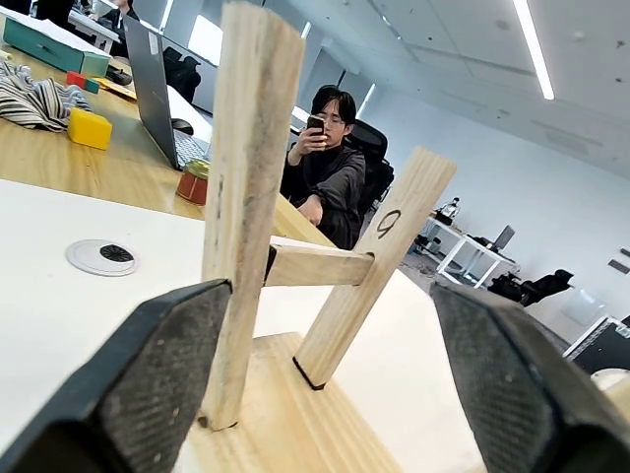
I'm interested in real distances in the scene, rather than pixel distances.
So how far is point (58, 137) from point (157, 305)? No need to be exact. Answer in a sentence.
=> It's about 57 centimetres.
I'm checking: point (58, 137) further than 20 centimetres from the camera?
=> Yes
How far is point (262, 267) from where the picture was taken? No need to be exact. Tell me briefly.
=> Depth: 12 centimetres.
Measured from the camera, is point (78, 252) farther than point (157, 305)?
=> Yes
